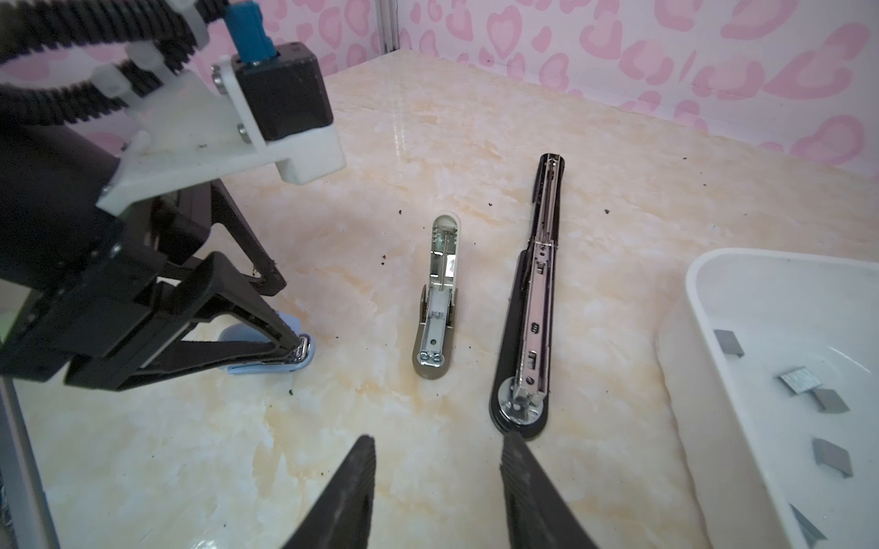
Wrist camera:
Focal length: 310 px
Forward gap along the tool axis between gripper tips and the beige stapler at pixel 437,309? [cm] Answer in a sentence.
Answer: The remaining forward travel before the fingers are even with the beige stapler at pixel 437,309 is 13.2 cm.
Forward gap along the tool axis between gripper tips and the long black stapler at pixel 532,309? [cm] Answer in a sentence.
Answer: The remaining forward travel before the fingers are even with the long black stapler at pixel 532,309 is 12.4 cm.
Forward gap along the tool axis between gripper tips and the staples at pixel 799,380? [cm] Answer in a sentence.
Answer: The remaining forward travel before the fingers are even with the staples at pixel 799,380 is 9.1 cm.
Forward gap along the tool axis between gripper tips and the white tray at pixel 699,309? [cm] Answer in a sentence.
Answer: The remaining forward travel before the fingers are even with the white tray at pixel 699,309 is 8.4 cm.
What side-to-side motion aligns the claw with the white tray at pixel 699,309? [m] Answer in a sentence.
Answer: The lateral offset of the white tray at pixel 699,309 from the gripper fingertips is 0.150 m to the right.
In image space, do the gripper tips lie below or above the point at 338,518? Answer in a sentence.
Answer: The gripper tips appear above the point at 338,518 in the image.
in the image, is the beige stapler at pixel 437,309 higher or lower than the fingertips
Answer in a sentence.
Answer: In the image, the beige stapler at pixel 437,309 appears higher than the fingertips.
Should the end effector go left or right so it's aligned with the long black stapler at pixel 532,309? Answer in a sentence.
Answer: Horizontally, the long black stapler at pixel 532,309 is offset from the gripper to the right.
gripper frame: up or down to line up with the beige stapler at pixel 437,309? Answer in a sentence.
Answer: For pointing at the beige stapler at pixel 437,309, the required vertical shift in the tool frame is down.
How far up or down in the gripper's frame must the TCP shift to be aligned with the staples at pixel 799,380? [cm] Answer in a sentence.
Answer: The gripper's vertical error to the staples at pixel 799,380, expressed in its own frame, is 6.6 cm down.
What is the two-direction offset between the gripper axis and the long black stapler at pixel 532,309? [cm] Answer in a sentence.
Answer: The sideways and vertical offset from the gripper's axis to the long black stapler at pixel 532,309 is 7.1 cm to the right and 3.3 cm down.
